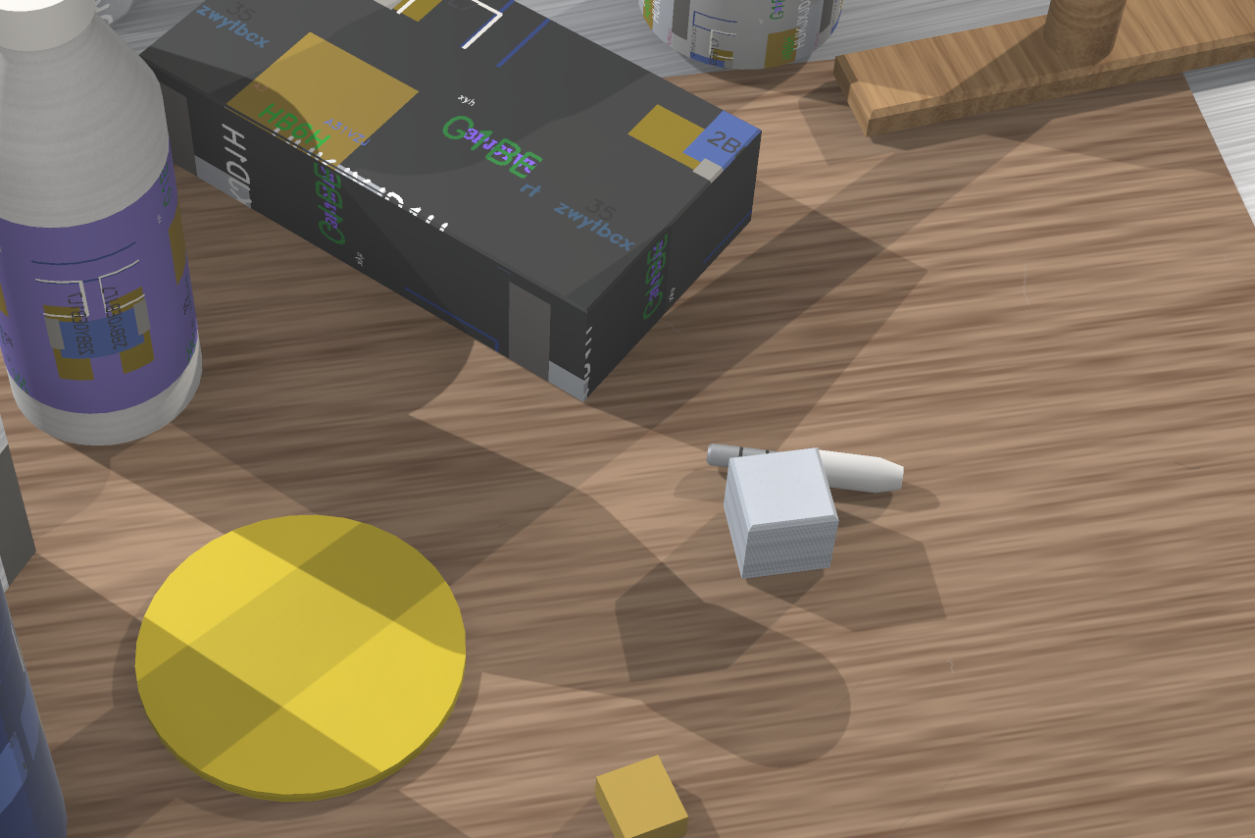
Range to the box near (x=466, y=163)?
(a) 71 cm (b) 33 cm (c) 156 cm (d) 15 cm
a
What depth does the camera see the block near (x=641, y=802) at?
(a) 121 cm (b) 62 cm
b
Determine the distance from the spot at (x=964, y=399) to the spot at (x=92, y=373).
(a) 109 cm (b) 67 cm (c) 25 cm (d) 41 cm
c
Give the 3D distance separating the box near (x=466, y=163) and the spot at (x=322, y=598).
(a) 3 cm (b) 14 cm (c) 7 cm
b
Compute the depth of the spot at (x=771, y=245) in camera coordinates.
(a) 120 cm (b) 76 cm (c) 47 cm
b
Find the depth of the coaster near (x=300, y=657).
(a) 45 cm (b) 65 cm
b
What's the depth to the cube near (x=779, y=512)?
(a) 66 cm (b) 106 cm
a
